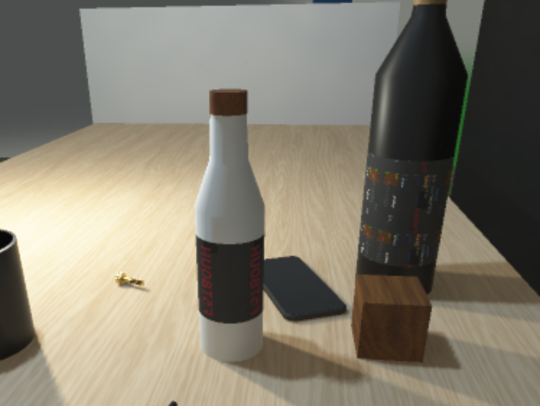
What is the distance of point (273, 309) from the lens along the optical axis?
21.02 inches

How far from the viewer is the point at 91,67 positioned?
67.71 inches

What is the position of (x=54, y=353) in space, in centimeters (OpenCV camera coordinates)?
(-20.2, 14.0, 44.3)

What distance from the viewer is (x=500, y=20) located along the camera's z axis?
1.49m

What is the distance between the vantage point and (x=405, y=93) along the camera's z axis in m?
0.51

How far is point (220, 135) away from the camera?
397 millimetres

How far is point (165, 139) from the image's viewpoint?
1.48 m

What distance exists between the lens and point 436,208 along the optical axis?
540 millimetres

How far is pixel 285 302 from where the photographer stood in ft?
1.75

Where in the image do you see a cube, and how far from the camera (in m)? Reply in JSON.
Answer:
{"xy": [390, 318], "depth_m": 0.439}

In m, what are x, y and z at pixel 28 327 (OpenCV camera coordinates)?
(-0.232, 0.118, 0.455)

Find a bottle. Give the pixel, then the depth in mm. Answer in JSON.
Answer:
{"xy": [230, 237], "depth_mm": 405}
